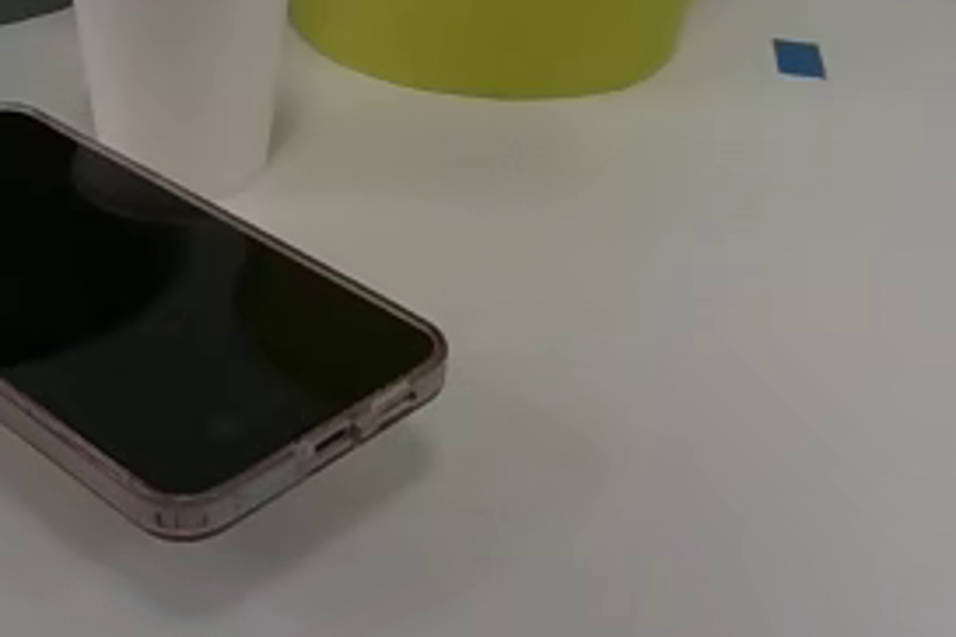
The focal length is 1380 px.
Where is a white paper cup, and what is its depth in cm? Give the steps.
Pixel: (183, 8)
Opposite edges: (80, 13), (281, 44)
Apparent span = √((281 - 80)² + (44 - 13)²) = 203 px
Real span ≈ 5.8 cm
Depth = focal length × real span / apparent span = 1380 × 5.8 / 203 = 39.4 cm
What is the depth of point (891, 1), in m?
0.620
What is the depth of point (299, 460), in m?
0.263
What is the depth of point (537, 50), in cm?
48.7
